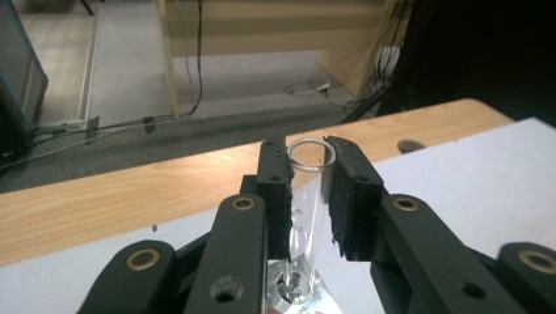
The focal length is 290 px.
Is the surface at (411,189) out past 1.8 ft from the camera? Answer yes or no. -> No.
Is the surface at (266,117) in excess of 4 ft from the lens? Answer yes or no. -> Yes.
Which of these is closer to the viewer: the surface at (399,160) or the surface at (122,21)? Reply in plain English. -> Closer: the surface at (399,160)
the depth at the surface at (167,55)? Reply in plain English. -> It's about 4.3 ft away.
